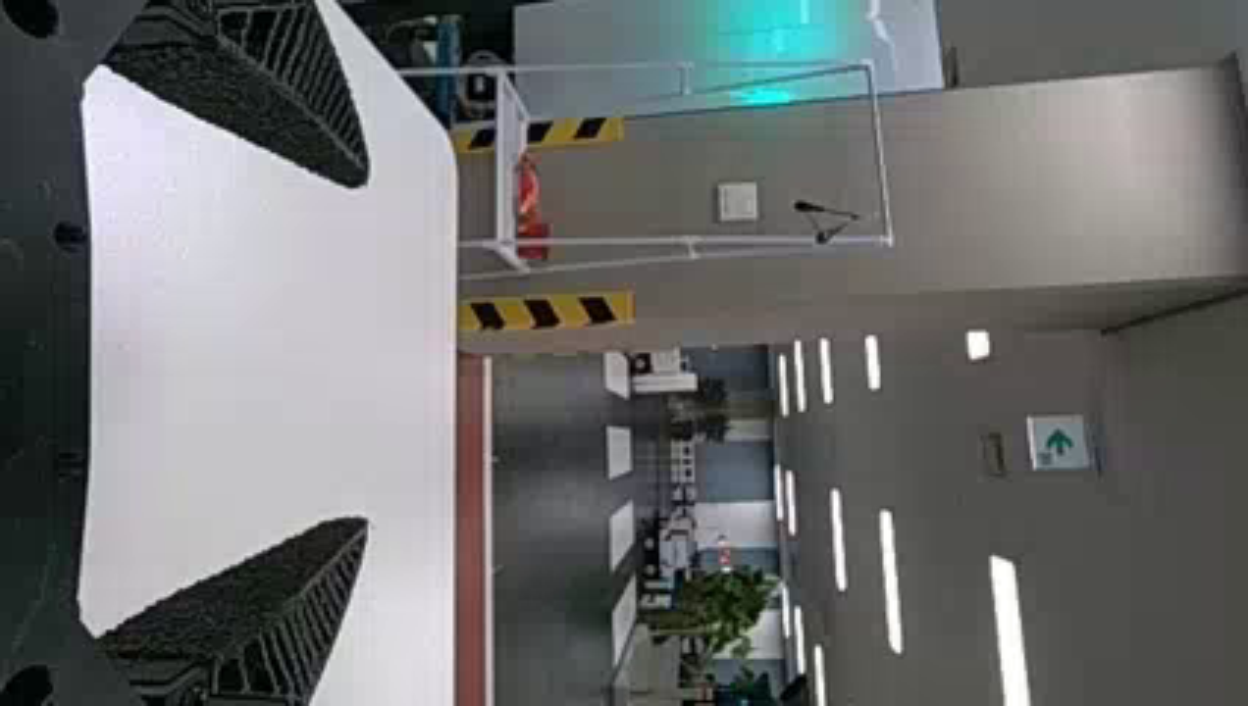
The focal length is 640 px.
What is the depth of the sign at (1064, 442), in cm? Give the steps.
Real size ~ 23.0 cm
Edges: (1031, 442), (1087, 442)
Size in the image = 1087 - 1031 = 56 px
Depth = focal length * real size / size in the image = 640 * 23.0 / 56 = 262.9 cm
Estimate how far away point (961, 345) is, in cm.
415.8
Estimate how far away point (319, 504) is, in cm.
36.2
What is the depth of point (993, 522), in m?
3.788
